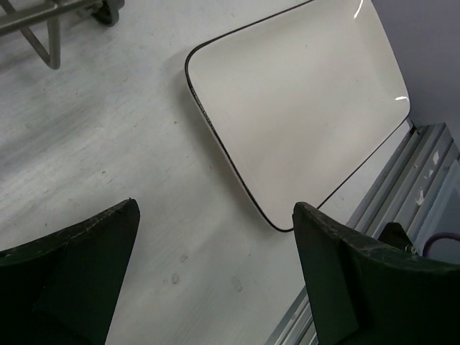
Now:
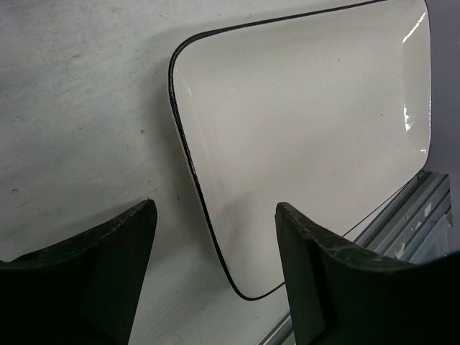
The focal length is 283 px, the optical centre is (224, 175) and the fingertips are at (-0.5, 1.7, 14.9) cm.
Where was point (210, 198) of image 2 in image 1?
[235, 160]
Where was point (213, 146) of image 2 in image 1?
[227, 123]
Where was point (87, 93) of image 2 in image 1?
[135, 102]
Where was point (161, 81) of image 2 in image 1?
[180, 86]
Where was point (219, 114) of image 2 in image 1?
[226, 100]
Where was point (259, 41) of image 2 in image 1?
[240, 41]
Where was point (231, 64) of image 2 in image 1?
[225, 62]
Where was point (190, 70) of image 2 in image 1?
[199, 71]
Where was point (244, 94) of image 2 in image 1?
[240, 83]
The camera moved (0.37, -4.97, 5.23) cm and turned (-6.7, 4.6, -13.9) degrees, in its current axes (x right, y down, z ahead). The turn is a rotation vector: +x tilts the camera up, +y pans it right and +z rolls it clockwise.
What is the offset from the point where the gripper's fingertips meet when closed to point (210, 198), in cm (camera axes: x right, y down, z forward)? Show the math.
In image 1: (235, 160)
Lens distortion: small
With the camera's turn undone = (235, 160) rotated by (6.7, -4.6, 13.9) degrees = (220, 127)
Shift in y = 127 - 198 = -71 px
Pixels from centre = 127 - 175 = -48 px
Depth = (focal length * move down - pixels from centre * move ahead) / shift = (283 * (-4.97) - (-48) * 5.23) / (-71) = (-1406.51 - (-251.04)) / (-71) = -1155.47 / (-71) = 16.3 cm
Right of the camera = (x - centre x) * depth / focal length = (210 - 224) * 16.3 / 283 = -0.8 cm
Down from the camera = (y - centre y) * depth / focal length = (198 - 175) * 16.3 / 283 = 1.3 cm
From the fingertips = (right, down, depth) - fingertips = (-0.8, 1.3, 16.3) - (-0.5, 1.7, 14.9) = (-0.3, -0.4, 1.4) cm
Between the fingers? maybe
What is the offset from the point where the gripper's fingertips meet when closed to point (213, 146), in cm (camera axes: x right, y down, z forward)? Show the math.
In image 1: (227, 123)
Lens distortion: small
With the camera's turn undone = (227, 123) rotated by (6.7, -4.6, 13.9) degrees = (221, 88)
Shift in y = 88 - 146 = -58 px
Pixels from centre = 88 - 175 = -87 px
Depth = (focal length * move down - pixels from centre * move ahead) / shift = (283 * (-4.97) - (-87) * 5.23) / (-58) = (-1406.51 - (-455.01)) / (-58) = -951.5 / (-58) = 16.4 cm
Right of the camera = (x - centre x) * depth / focal length = (213 - 224) * 16.4 / 283 = -0.6 cm
Down from the camera = (y - centre y) * depth / focal length = (146 - 175) * 16.4 / 283 = -1.7 cm
From the fingertips = (right, down, depth) - fingertips = (-0.6, -1.7, 16.4) - (-0.5, 1.7, 14.9) = (-0.1, -3.4, 1.5) cm
Between the fingers? no
